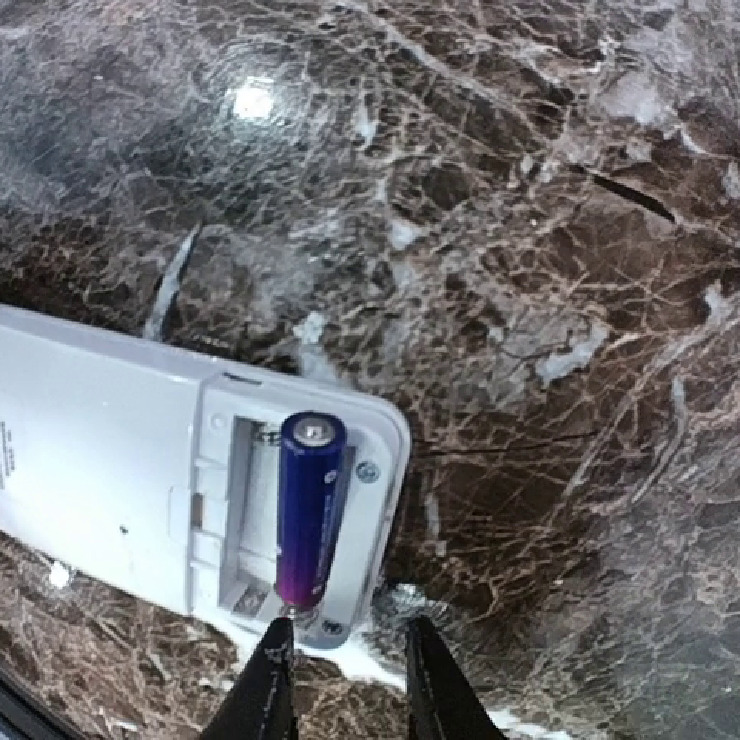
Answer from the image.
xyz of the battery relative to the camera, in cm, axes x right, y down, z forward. (-0.5, 1.0, 7.7)
